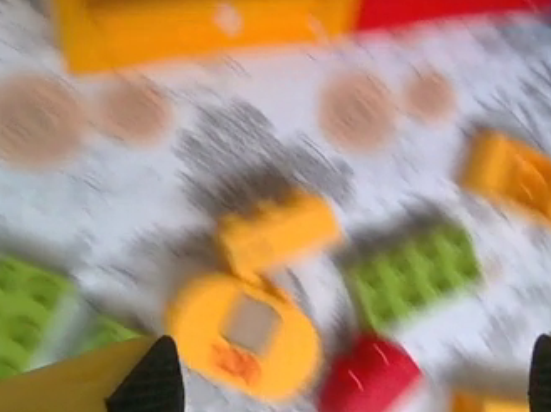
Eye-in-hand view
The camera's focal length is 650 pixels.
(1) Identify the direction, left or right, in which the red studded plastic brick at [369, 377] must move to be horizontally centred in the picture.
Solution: left
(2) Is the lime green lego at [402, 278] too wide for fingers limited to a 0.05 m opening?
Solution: no
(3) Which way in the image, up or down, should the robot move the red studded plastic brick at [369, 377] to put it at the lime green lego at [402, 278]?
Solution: up
